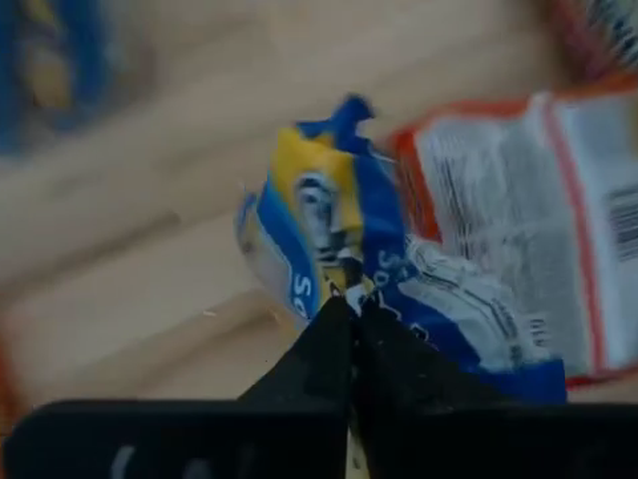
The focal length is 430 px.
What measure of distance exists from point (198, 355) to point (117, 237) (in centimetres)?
7.5

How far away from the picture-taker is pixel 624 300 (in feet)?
0.588

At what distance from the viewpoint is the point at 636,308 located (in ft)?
0.593

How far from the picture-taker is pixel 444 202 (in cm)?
18.6

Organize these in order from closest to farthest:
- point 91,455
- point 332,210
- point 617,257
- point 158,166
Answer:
point 91,455 < point 332,210 < point 617,257 < point 158,166

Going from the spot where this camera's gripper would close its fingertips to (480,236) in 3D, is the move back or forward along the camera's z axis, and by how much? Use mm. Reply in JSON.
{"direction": "forward", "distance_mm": 71}

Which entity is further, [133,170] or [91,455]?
[133,170]

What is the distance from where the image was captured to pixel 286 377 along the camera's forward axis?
0.064 metres

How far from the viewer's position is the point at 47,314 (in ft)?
0.721

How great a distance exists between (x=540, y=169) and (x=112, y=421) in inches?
7.29

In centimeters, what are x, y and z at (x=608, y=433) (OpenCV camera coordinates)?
(2.4, 1.6, 3.5)

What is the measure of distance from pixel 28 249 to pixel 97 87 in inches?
3.65

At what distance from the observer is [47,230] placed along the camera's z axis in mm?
223

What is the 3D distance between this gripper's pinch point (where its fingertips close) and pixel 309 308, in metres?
0.014

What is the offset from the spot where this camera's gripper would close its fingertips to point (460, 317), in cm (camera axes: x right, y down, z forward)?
(3.1, 0.1, 1.0)

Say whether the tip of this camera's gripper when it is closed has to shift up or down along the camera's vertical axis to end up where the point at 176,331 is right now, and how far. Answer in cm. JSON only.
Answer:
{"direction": "down", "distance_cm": 2.7}

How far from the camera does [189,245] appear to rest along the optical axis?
0.727ft

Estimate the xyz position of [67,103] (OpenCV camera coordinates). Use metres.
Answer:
(-0.127, -0.069, 0.214)

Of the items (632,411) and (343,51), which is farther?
(343,51)

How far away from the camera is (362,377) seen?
3.25 inches

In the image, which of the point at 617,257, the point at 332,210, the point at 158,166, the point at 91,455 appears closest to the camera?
the point at 91,455

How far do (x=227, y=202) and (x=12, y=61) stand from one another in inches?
4.35

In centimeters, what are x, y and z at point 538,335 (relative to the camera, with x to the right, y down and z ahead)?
(9.2, 4.0, 18.0)

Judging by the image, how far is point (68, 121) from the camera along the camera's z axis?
22.6 centimetres

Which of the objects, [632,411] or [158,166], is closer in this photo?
[632,411]

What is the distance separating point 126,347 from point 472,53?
237mm

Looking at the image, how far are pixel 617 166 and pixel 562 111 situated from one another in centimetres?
3.2
